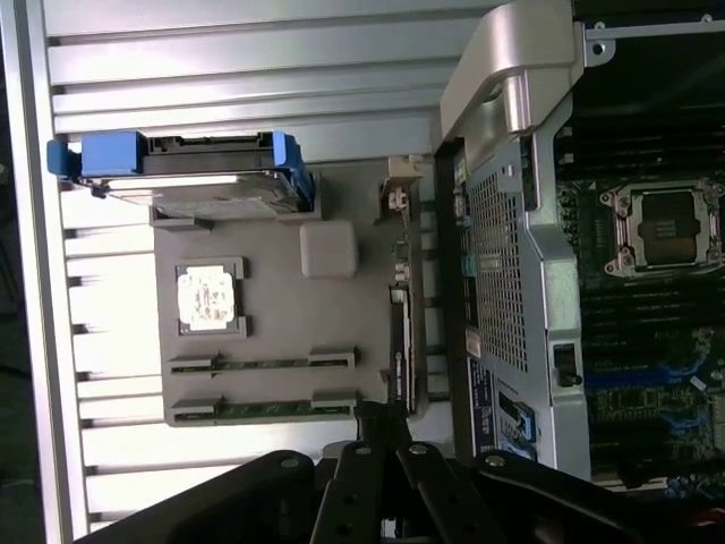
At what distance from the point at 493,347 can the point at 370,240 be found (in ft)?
0.423

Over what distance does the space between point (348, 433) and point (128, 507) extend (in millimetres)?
195

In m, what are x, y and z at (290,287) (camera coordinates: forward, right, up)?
(0.359, -0.057, -0.008)

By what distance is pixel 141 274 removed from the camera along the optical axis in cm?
36.7

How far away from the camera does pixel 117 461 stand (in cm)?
36.9

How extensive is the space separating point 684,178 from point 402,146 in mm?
225

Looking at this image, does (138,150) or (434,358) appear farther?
(434,358)

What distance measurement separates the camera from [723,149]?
348 mm

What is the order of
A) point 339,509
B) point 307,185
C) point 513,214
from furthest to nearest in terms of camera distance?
point 307,185 → point 513,214 → point 339,509

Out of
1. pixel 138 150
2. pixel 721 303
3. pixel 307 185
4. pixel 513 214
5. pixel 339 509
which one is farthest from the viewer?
pixel 721 303

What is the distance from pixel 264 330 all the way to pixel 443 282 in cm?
15.1

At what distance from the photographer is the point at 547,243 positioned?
20.9 cm

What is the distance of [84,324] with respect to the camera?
371 millimetres

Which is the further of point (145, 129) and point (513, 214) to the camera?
point (145, 129)

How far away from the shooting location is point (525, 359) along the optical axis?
0.232 meters

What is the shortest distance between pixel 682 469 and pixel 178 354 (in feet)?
1.358

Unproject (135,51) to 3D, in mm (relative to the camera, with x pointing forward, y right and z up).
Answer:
(366, -187, 187)

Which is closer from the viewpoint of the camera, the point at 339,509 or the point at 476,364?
the point at 339,509

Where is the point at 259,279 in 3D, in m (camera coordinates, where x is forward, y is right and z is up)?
(0.359, -0.081, -0.001)

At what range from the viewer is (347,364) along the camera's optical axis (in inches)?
13.47

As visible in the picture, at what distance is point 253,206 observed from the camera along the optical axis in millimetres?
291

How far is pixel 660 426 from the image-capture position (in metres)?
0.354

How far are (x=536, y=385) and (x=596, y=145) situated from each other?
0.226 meters
